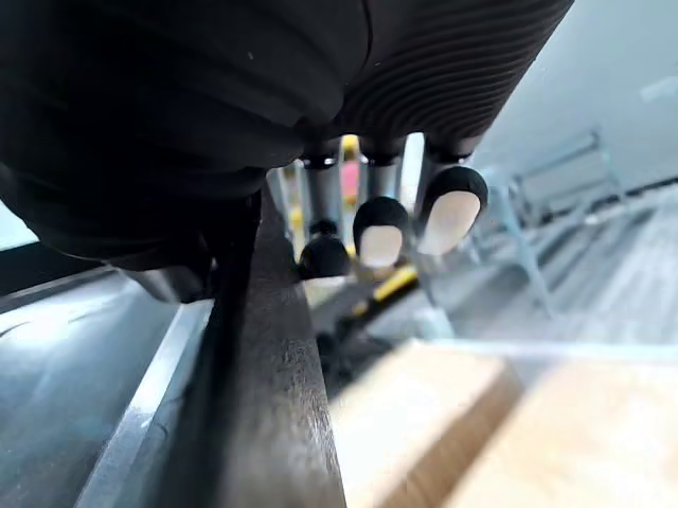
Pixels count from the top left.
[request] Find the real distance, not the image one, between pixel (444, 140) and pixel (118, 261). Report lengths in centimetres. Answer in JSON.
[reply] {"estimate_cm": 9.3}
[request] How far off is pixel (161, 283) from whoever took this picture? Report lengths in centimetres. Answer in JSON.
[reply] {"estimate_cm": 8.4}
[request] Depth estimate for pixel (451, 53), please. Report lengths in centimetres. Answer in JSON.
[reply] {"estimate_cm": 6.4}
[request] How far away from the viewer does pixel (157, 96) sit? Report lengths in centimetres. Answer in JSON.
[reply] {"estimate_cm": 4.3}
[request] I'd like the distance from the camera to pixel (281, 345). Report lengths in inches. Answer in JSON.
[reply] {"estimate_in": 2.7}
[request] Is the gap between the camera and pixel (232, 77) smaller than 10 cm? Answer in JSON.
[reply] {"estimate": true}
